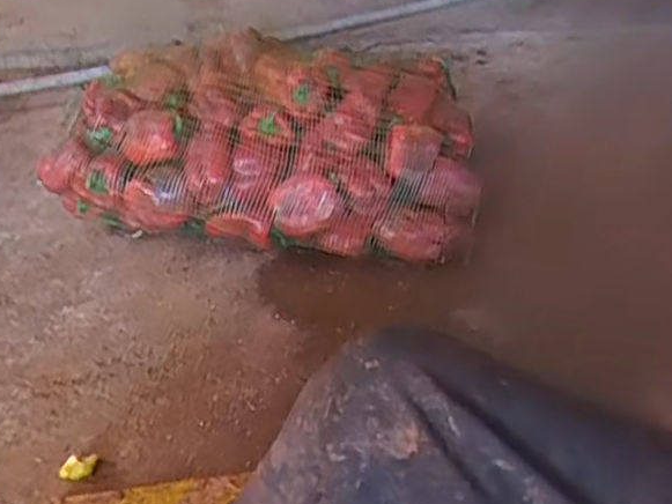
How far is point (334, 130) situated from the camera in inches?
49.52

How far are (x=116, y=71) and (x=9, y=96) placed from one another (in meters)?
0.58

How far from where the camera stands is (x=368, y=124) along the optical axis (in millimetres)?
1281

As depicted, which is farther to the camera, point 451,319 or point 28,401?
point 451,319

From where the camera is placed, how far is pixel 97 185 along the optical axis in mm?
1254

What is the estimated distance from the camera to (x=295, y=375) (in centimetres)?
108.7

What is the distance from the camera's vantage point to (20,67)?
6.535 ft

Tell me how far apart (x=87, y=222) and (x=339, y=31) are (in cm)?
122.3

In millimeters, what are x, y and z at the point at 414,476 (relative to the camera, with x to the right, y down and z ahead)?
(44, 126, 398)

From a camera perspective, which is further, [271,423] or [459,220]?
[459,220]

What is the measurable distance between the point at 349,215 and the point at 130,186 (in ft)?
1.28

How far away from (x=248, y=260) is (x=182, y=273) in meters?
0.12

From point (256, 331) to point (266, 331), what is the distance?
0.055 ft

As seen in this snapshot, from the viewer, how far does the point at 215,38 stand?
147.9 centimetres

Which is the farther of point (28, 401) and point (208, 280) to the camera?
point (208, 280)

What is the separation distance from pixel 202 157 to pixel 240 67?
254 millimetres

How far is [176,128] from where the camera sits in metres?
1.28

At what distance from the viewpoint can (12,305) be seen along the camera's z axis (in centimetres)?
120.9

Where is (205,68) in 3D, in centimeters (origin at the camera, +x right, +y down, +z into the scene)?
(-26.6, -37.3, 143.9)

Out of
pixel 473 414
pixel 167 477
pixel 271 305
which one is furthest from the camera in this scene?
pixel 271 305

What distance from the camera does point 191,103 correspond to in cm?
134.0

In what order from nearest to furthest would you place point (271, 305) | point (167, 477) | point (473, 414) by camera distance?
point (473, 414) → point (167, 477) → point (271, 305)

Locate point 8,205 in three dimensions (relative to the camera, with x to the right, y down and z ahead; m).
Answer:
(-0.672, -0.096, 1.457)
